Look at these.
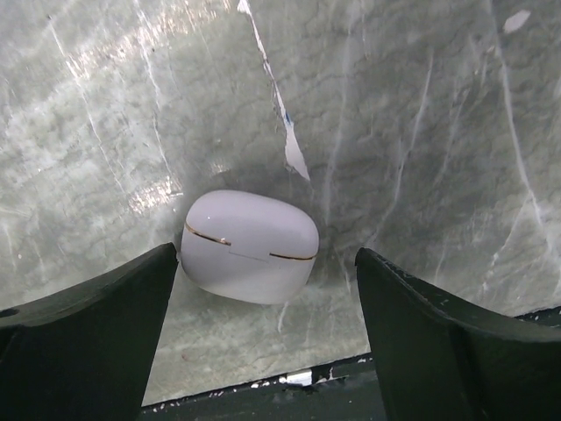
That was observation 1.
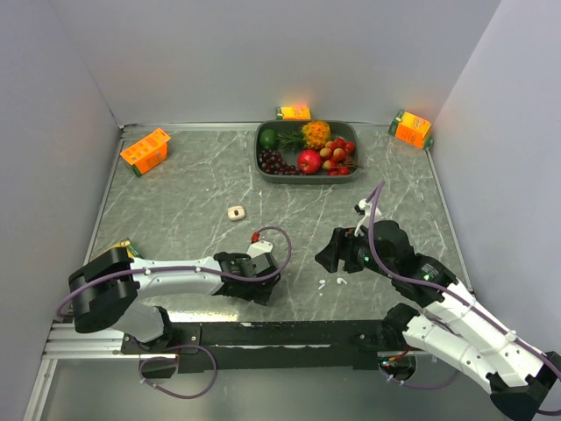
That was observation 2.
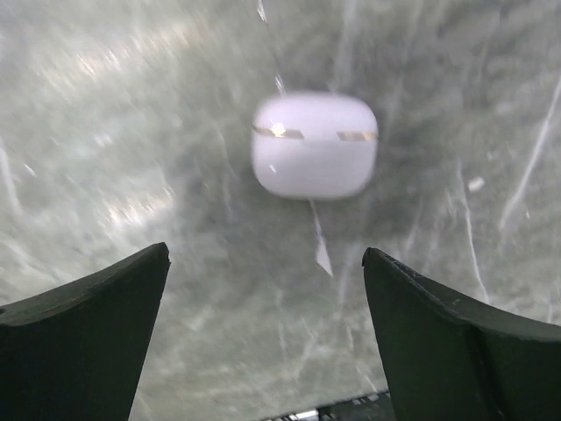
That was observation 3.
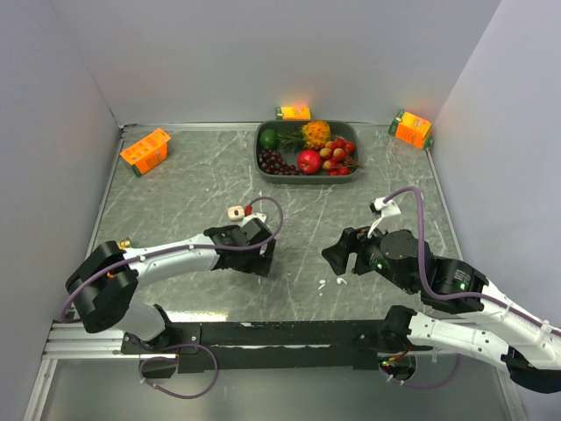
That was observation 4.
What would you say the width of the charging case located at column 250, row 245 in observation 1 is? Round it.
0.05 meters.
